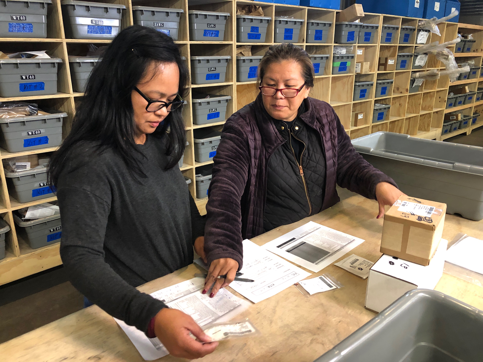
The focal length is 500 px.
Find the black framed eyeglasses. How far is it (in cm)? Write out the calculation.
Position in the image: (161, 103)
Edge pixels: (134, 89), (180, 106)
Apparent size = √((180 - 134)² + (106 - 89)²) = 49 px
Actual size ≈ 11.0 cm
Distance from the camera = focal length × actual size / apparent size = 500 × 11.0 / 49 = 112.2 cm
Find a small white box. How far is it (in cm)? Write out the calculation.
Position in the image: (402, 277)
Edge pixels: (366, 294), (444, 258)
Apparent size = √((444 - 366)² + (294 - 258)²) = 86 px
Actual size ≈ 18.4 cm
Distance from the camera = focal length × actual size / apparent size = 500 × 18.4 / 86 = 107.0 cm
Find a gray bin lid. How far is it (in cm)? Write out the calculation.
Position in the image: (158, 9)
Edge pixels: (132, 7), (184, 11)
Apparent size = √((184 - 132)² + (11 - 7)²) = 52 px
Actual size ≈ 23.8 cm
Distance from the camera = focal length × actual size / apparent size = 500 × 23.8 / 52 = 228.8 cm
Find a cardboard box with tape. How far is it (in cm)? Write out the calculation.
Position in the image: (413, 229)
Edge pixels: (396, 256), (430, 201)
Apparent size = √((430 - 396)² + (256 - 201)²) = 65 px
Actual size ≈ 14.2 cm
Distance from the camera = focal length × actual size / apparent size = 500 × 14.2 / 65 = 109.2 cm
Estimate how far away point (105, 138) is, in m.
1.08
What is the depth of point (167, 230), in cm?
121.5
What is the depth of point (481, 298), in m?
1.11
